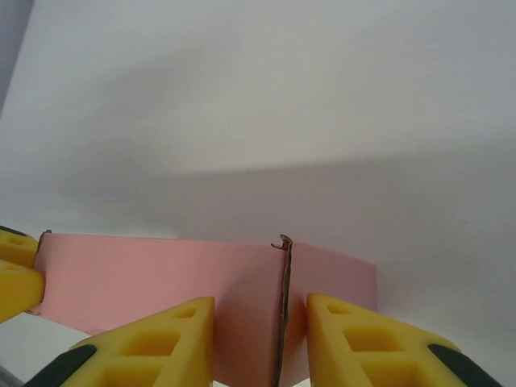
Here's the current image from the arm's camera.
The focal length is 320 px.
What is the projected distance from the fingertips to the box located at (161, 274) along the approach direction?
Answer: 19 millimeters
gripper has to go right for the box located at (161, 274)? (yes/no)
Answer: No
